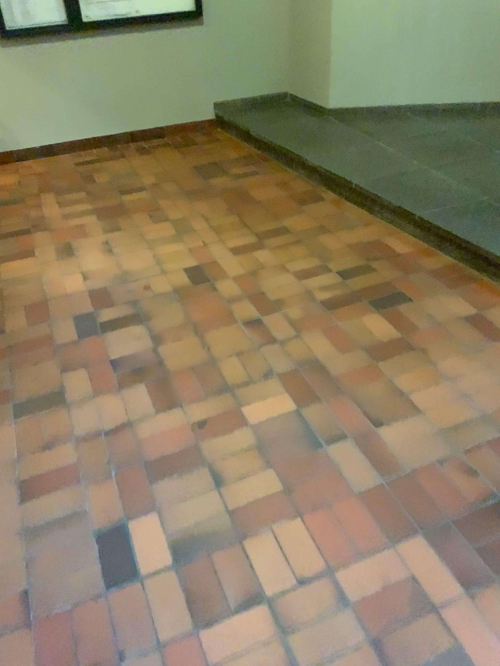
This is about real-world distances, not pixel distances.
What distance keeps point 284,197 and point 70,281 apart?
4.94ft

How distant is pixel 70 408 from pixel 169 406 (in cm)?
39

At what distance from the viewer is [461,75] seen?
14.2 feet

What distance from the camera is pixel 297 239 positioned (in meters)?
3.18

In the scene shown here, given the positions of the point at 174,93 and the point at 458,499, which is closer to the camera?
the point at 458,499

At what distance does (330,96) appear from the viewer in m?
4.46

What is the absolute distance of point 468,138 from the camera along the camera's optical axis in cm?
396

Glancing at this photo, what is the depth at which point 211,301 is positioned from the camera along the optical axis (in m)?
2.71

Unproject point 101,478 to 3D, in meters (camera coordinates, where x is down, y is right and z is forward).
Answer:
(0.52, -0.50, 1.87)

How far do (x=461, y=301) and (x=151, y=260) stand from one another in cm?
163

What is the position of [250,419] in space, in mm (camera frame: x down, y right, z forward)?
(349, 4, 2070)

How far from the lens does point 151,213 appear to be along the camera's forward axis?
3557 millimetres

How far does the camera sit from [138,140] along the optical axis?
464 centimetres

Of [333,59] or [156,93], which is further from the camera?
[156,93]

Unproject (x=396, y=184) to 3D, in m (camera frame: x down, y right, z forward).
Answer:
(-0.86, 0.90, 3.38)

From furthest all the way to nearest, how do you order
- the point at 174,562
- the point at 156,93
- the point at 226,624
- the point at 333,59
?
the point at 156,93 > the point at 333,59 > the point at 174,562 > the point at 226,624

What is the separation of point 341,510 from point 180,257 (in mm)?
1784

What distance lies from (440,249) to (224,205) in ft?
4.59

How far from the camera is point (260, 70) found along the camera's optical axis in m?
4.82

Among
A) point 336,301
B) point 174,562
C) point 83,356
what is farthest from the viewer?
point 336,301

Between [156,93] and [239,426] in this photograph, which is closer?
[239,426]

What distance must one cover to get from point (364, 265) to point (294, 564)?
5.65 feet

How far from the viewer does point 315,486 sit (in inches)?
71.2
